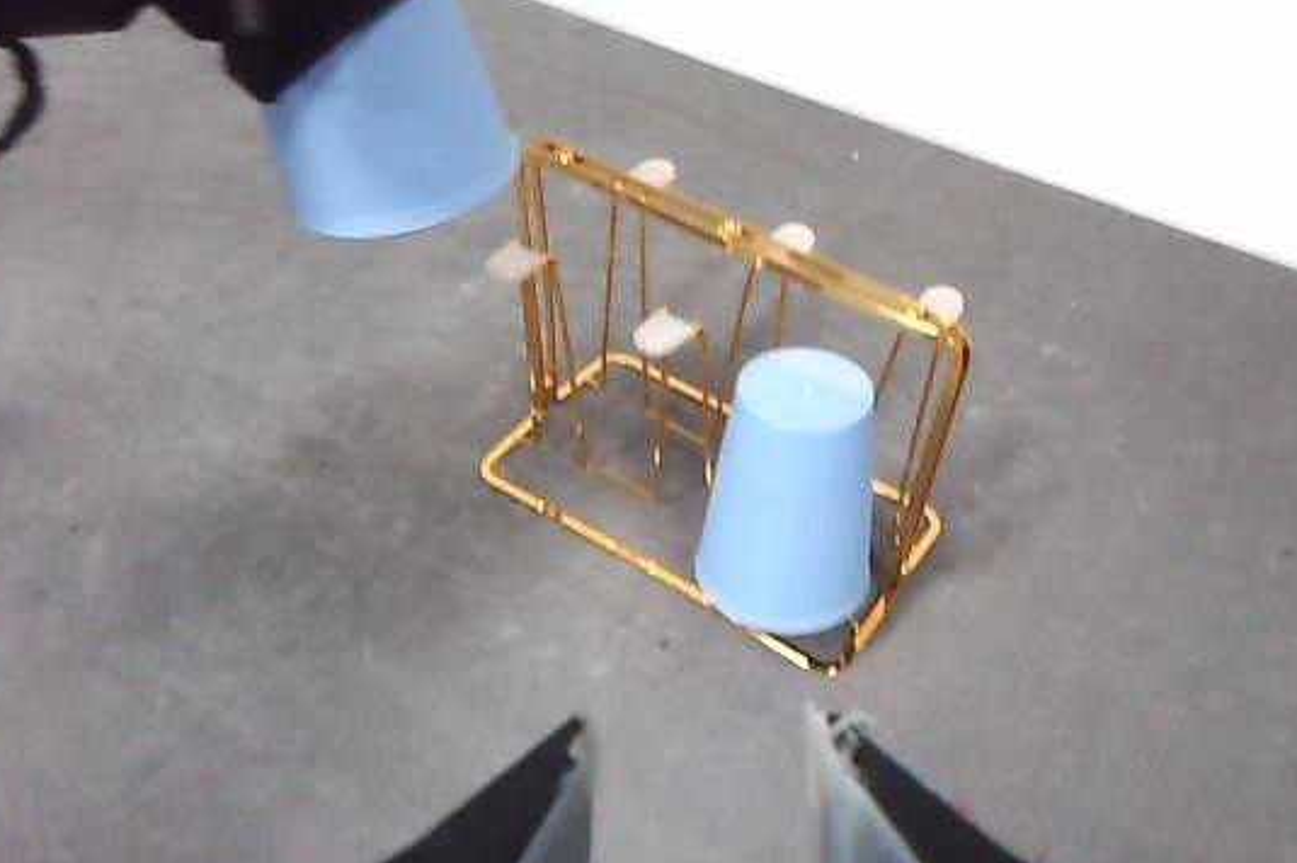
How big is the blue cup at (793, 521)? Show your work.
True size ≈ 12.4 cm
Edge pixels: (768, 631), (833, 355)
Size in pixels = √((833 - 768)² + (631 - 355)²) = 284 px
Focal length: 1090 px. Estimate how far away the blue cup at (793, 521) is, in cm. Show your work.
Depth = focal length × true size / size in pixels = 1090 × 12.4 / 284 = 47.6 cm
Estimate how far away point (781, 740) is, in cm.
50.0
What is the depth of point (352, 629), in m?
0.52
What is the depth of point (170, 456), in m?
0.58
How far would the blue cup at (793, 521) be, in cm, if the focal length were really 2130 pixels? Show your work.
Depth = focal length × true size / size in pixels = 2130 × 12.4 / 284 = 93.0 cm
